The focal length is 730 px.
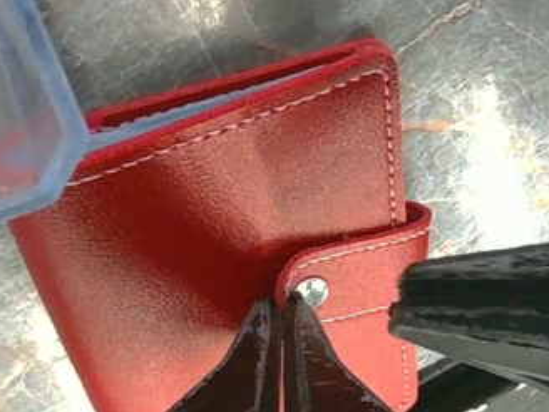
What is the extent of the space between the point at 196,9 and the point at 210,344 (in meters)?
0.068

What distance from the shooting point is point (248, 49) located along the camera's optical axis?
13.5cm

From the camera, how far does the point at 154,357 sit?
0.150 m

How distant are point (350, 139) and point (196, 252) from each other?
3.6 centimetres

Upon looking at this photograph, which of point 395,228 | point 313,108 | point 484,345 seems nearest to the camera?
point 484,345

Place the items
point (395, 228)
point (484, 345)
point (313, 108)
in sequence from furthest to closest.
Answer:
point (395, 228), point (313, 108), point (484, 345)

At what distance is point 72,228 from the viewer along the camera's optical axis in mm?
126

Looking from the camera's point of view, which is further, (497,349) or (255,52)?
(255,52)

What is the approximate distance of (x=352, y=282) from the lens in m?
0.152

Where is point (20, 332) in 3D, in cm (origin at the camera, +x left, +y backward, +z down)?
(5.2, -15.0, 2.6)

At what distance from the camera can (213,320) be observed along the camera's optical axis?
0.488 ft

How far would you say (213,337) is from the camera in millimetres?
152

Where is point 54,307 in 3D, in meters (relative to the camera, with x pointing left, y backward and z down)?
(0.041, -0.136, 0.019)

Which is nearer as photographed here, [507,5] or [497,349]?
[497,349]

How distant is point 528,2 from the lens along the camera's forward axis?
0.506 feet

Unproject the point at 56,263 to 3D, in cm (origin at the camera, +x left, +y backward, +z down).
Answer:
(3.9, -13.0, 1.0)

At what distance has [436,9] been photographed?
0.479 feet

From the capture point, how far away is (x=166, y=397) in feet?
0.515

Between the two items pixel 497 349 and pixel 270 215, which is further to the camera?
pixel 270 215

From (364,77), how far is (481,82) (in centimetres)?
4.3

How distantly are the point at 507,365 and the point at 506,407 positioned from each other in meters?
0.140

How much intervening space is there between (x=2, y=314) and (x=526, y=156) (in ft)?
0.416
